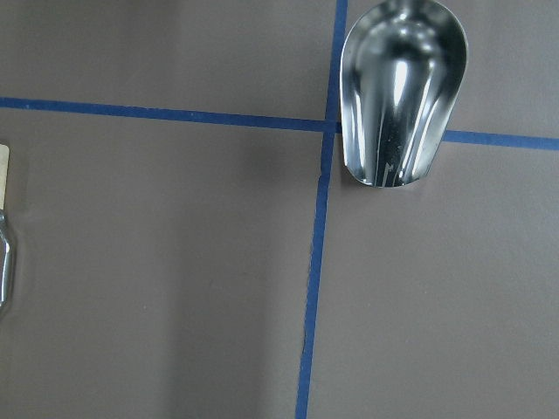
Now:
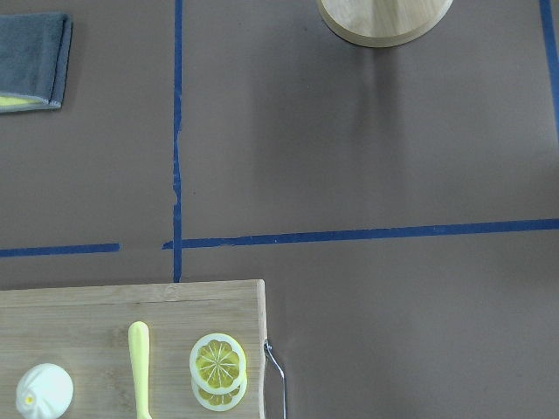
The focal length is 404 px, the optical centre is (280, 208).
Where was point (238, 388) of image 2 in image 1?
out of view
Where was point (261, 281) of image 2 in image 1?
[5, 147]
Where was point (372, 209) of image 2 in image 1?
[133, 85]
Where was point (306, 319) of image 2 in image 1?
[46, 194]
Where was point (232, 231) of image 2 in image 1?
out of view
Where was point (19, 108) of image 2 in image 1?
out of view
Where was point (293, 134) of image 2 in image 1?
out of view
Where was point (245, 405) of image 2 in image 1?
out of view
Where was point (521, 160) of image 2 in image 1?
[292, 53]
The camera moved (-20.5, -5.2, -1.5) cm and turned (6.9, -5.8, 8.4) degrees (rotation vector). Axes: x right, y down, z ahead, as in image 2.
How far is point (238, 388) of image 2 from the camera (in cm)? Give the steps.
Match in image 1: out of view, so can't triangulate
Depth by eye: about 39.9 cm
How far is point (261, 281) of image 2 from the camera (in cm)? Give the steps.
Match in image 1: (5, 147)
Lens distortion: small
Without the rotation = (5, 147) rotated by (-6.9, 5.8, -8.4) degrees = (60, 233)
Disparity in x = 60 - 261 = -201 px
Pixels from centre = 60 - 280 = -220 px
Depth = (focal length * move right - pixels from centre * move ahead) / disparity = (404 * (-20.5) - (-220) * (-1.5)) / (-201) = (-8282 - 330) / (-201) = -8612 / (-201) = 42.8 cm
